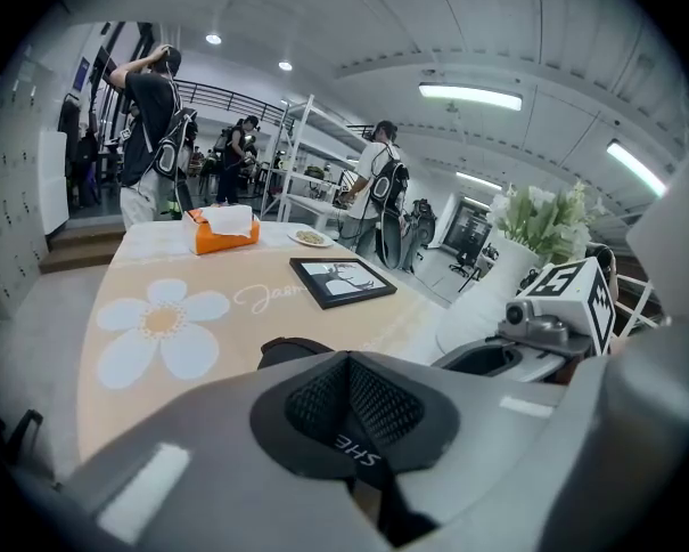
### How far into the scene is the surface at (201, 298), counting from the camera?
Close to 0.200 m.

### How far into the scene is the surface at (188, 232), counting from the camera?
Close to 0.267 m.

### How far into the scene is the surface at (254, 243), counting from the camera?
Close to 0.392 m.

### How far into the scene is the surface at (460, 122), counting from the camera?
Close to 1.988 m.

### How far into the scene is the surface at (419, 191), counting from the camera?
Close to 4.644 m.

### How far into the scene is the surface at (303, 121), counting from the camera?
Close to 1.546 m.

